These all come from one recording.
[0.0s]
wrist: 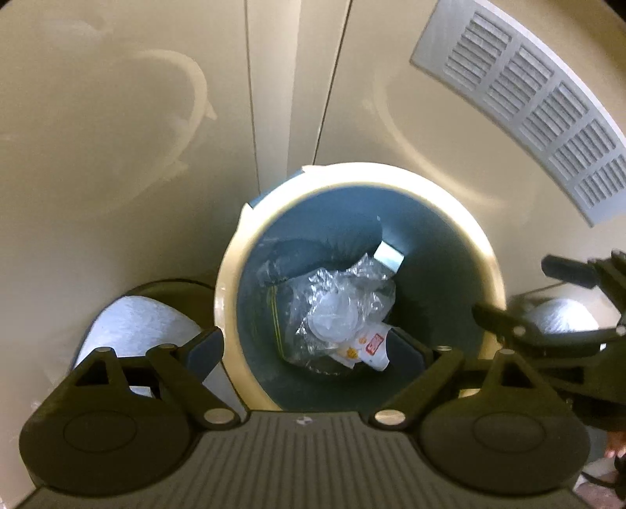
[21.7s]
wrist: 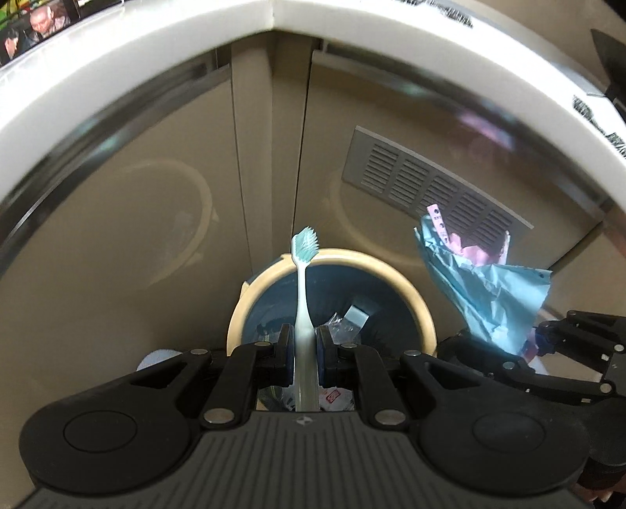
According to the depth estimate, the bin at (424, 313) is 39.2 centimeters from the camera.
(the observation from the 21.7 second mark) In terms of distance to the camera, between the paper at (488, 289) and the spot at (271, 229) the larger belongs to the spot at (271, 229).
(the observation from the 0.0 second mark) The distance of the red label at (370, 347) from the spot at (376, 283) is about 9.5 centimeters.
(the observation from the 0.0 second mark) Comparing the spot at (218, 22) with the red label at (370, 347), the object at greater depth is the red label at (370, 347).
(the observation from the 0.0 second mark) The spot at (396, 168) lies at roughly 28.3 centimeters from the camera.
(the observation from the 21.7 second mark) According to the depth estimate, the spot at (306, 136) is 33.5 centimeters from the camera.
